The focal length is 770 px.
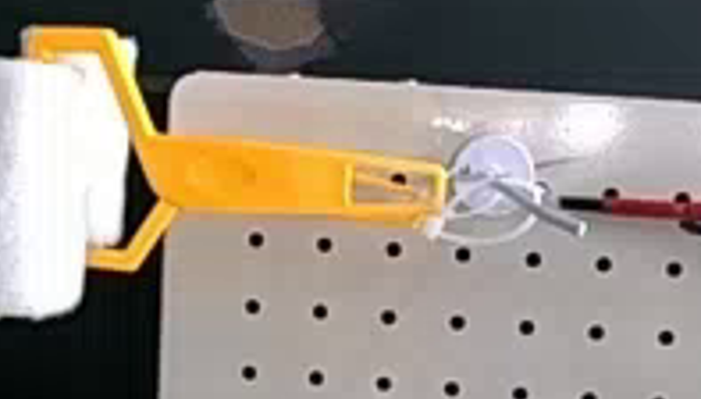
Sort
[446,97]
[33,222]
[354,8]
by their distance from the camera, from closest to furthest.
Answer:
1. [33,222]
2. [446,97]
3. [354,8]

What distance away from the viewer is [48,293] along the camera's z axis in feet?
0.772

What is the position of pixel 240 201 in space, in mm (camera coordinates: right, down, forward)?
(-35, 1, 239)

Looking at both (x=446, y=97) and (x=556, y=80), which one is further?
(x=556, y=80)

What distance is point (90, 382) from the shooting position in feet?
1.203

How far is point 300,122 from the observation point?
31.9cm

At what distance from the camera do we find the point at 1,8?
35.1 cm

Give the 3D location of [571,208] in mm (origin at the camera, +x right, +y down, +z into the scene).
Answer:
(90, 4, 322)

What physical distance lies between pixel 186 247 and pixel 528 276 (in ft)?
0.475

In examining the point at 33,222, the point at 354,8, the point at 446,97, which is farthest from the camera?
the point at 354,8

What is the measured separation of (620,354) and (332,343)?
0.122 m

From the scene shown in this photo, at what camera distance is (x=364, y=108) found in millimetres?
318

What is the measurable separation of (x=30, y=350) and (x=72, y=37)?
0.189 metres

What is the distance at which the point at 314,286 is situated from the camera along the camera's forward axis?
328 mm

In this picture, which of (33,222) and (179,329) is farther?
(179,329)

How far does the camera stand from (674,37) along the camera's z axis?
35.0 cm

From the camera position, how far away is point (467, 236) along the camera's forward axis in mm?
322

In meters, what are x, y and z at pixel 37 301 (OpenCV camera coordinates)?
(-0.097, 0.031, 0.233)

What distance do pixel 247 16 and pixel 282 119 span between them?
64 millimetres

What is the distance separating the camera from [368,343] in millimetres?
330

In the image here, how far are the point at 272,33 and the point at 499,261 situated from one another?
0.144 metres

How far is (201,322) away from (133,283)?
0.049m

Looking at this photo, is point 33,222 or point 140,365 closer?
point 33,222
